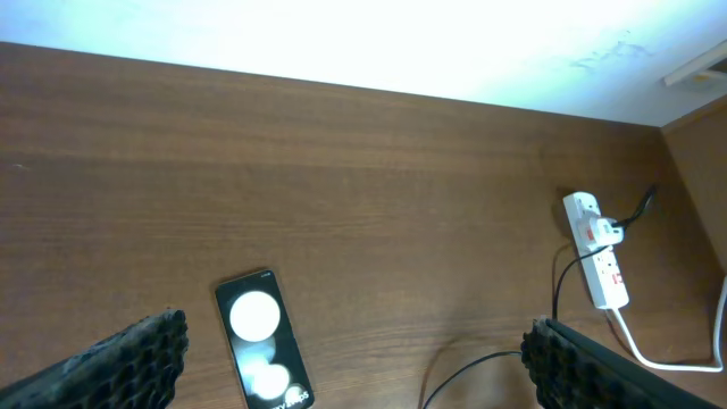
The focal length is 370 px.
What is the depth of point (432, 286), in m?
0.534
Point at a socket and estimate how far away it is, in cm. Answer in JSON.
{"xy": [602, 270], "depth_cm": 63.3}
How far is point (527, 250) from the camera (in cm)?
62.3
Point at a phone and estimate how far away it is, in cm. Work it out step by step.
Location: (258, 330)
Opposite edges: (233, 356), (294, 336)
Apparent size = √((294 − 233)² + (356 − 336)²) = 64 px
Actual size ≈ 7.0 cm
Distance = focal length × actual size / apparent size = 370 × 7.0 / 64 = 40.5 cm
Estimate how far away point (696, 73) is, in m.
0.678
